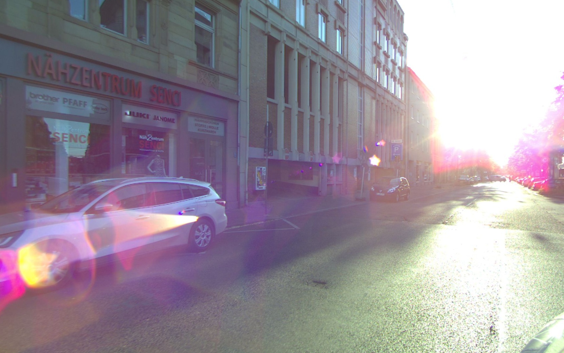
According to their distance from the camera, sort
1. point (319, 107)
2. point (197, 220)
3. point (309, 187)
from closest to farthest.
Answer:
point (197, 220), point (319, 107), point (309, 187)

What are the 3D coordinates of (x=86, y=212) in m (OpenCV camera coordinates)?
(-2.82, 0.50, 4.72)

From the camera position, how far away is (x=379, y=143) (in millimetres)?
29805

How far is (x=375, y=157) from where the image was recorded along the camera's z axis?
28.7 metres

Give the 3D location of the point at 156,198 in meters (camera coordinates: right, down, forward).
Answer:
(-2.22, 0.38, 5.80)

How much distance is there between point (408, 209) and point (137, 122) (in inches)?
438

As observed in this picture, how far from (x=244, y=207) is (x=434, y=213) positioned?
296 inches

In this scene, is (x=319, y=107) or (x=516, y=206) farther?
(x=319, y=107)

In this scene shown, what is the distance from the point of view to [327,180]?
2111 cm

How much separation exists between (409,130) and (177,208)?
3626cm

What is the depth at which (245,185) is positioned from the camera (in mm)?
14389

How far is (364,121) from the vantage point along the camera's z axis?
26626 mm

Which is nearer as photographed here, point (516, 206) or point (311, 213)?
point (311, 213)

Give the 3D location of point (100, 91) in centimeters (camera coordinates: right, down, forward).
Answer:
(-507, -230, 912)

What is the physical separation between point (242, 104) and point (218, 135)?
2.07 meters

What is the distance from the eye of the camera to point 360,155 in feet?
83.0

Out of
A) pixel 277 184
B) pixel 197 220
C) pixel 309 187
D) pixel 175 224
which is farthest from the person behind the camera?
pixel 277 184

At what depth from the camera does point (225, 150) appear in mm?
13426

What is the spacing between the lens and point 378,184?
20.2 meters

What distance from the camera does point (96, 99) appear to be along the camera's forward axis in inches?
366

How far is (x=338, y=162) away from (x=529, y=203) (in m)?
10.9

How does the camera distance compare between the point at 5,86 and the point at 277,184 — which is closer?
the point at 5,86

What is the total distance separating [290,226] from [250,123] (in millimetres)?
6620
